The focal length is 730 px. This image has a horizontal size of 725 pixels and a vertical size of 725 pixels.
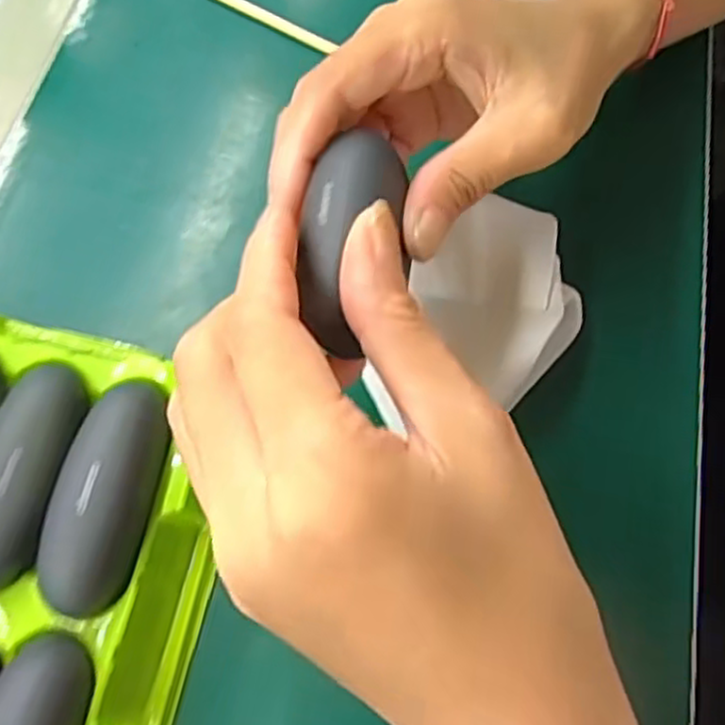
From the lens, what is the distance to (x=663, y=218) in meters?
0.33

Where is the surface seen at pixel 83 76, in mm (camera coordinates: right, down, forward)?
(-130, -135, 324)

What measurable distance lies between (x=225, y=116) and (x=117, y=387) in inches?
5.32

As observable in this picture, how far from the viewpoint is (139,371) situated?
256mm

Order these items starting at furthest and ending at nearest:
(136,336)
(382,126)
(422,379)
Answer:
1. (136,336)
2. (382,126)
3. (422,379)

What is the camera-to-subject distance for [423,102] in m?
0.24

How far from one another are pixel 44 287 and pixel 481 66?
0.629 feet

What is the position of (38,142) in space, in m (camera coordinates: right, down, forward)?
(-0.142, -0.098, 0.311)

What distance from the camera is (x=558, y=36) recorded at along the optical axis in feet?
0.71

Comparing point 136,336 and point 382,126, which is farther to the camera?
point 136,336

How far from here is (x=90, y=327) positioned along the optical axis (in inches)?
11.43

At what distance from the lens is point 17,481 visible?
22.6cm

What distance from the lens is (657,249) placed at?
33.1 cm

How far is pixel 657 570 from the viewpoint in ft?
1.02

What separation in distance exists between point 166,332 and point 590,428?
185 millimetres

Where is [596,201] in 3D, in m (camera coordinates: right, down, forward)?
(0.109, -0.077, 0.333)

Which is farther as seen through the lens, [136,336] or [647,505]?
[647,505]

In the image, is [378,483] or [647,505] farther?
[647,505]

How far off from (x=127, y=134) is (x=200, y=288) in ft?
0.29

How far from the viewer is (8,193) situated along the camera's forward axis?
303mm

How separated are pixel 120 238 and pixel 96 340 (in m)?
0.05

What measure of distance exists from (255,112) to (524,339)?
15.7 cm

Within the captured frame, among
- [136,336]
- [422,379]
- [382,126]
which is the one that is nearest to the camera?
[422,379]
